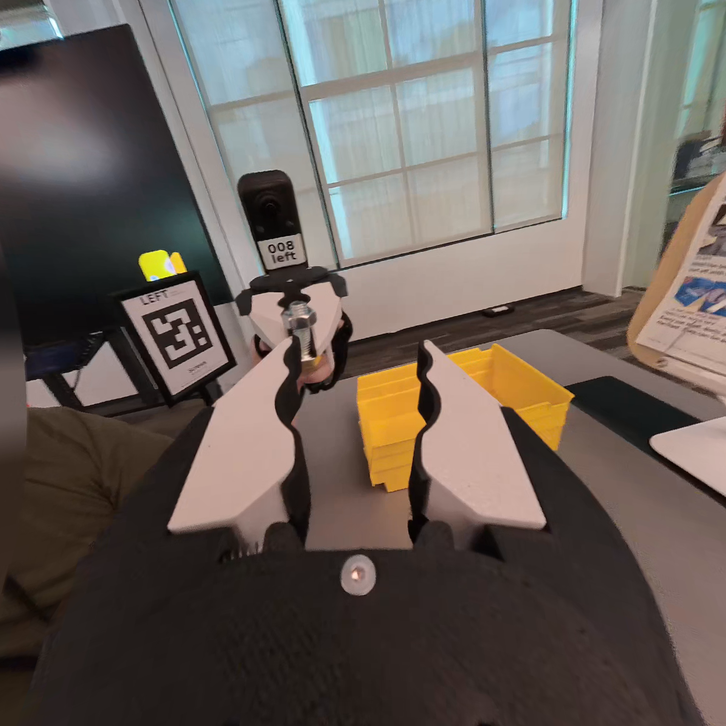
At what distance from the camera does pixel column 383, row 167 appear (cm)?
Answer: About 266cm.
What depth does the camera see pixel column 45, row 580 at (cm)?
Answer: Around 29cm.
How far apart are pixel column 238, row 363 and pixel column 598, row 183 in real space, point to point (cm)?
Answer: I get 365cm.
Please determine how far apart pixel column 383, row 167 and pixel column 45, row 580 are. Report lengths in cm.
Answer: They're about 308cm apart.
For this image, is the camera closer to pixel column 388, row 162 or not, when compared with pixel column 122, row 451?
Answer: Nope.
